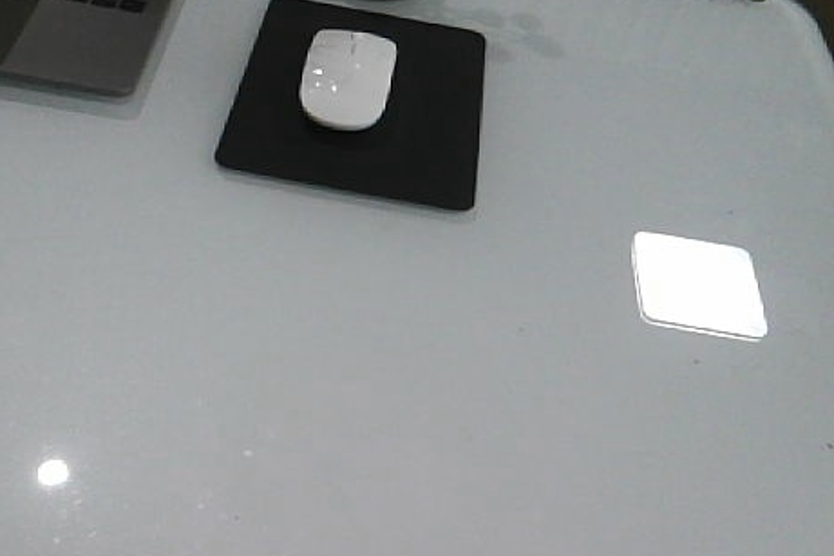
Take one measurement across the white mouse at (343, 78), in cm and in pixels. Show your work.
Actual size ≈ 5.6 cm
Edge pixels: (305, 69), (387, 90)
Apparent size = √((387 - 305)² + (90 - 69)²) = 85 px
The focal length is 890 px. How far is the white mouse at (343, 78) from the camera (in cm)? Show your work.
Depth = focal length × actual size / apparent size = 890 × 5.6 / 85 = 58.6 cm
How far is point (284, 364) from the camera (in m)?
0.463
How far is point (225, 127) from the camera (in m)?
0.572
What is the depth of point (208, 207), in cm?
52.9
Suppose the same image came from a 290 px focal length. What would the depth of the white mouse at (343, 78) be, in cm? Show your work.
Depth = focal length × actual size / apparent size = 290 × 5.6 / 85 = 19.1 cm
